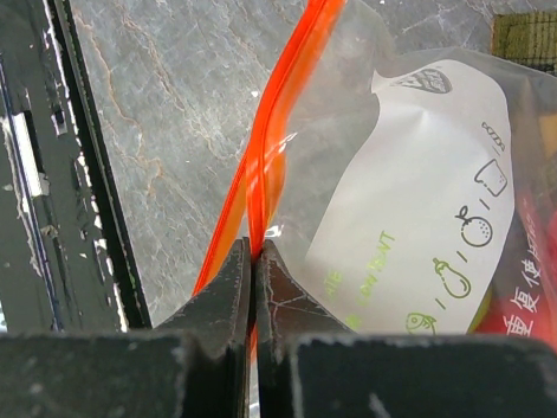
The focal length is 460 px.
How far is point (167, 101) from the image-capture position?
1.064ft

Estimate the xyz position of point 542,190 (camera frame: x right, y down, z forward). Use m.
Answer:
(0.132, -0.010, 0.234)

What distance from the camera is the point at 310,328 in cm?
8.0

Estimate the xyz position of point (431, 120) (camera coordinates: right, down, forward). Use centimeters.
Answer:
(4.5, -2.6, 13.8)

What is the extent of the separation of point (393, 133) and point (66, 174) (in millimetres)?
293

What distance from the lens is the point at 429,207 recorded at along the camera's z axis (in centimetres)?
13.6

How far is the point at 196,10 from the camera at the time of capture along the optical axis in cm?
31.6

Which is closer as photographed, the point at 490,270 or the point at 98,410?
the point at 98,410

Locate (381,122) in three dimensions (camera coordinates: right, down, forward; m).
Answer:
(0.031, -0.026, 0.139)

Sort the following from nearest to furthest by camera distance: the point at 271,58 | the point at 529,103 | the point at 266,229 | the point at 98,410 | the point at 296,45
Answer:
the point at 98,410 < the point at 266,229 < the point at 296,45 < the point at 529,103 < the point at 271,58

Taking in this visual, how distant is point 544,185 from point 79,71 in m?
0.323

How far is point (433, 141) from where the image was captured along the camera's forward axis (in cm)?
13.7

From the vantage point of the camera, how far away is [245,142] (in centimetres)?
30.8

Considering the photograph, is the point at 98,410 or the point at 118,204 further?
the point at 118,204

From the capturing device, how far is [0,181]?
1.213ft

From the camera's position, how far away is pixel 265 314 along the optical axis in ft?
0.287

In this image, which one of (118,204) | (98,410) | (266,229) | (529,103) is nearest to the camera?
(98,410)

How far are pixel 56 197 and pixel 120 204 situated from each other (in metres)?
0.059

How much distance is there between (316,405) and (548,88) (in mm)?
270

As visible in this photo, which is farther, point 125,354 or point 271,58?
point 271,58

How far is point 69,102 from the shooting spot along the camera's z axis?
351mm

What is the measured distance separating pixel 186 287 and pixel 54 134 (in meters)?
0.162

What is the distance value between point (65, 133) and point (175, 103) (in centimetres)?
10.0
